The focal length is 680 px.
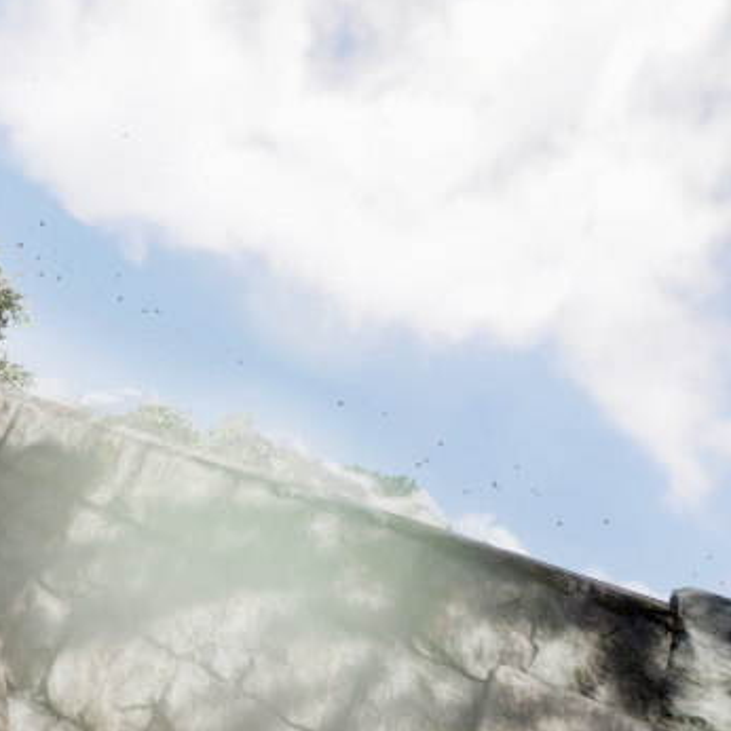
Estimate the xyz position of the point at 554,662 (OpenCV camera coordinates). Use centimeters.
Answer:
(64, 103, 240)

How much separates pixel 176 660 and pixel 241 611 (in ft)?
1.08

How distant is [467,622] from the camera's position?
254 centimetres

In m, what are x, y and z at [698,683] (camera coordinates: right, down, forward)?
(1.05, 1.02, 2.26)

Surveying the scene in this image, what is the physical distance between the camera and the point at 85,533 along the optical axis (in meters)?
3.16

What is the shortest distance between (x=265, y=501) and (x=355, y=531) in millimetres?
463

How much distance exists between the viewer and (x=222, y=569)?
289 cm

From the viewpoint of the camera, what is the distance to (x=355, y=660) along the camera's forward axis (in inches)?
100

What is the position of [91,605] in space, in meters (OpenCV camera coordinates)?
(-1.25, 1.10, 2.93)

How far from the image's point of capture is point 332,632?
262cm

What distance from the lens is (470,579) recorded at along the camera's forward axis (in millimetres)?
2631

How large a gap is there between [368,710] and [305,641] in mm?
355

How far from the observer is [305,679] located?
2540 mm

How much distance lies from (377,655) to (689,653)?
104 cm

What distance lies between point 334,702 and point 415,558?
0.62m

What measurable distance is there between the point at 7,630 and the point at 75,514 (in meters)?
0.60

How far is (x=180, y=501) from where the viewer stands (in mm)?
3143

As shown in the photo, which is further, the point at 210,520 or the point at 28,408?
the point at 28,408

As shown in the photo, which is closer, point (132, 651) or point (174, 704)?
point (174, 704)

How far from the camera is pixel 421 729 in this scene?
236 cm

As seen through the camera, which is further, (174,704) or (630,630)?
(174,704)

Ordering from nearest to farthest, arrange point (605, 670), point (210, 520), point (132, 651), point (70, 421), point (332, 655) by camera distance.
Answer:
1. point (605, 670)
2. point (332, 655)
3. point (132, 651)
4. point (210, 520)
5. point (70, 421)

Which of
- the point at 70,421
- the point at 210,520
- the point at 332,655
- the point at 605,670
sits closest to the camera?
the point at 605,670
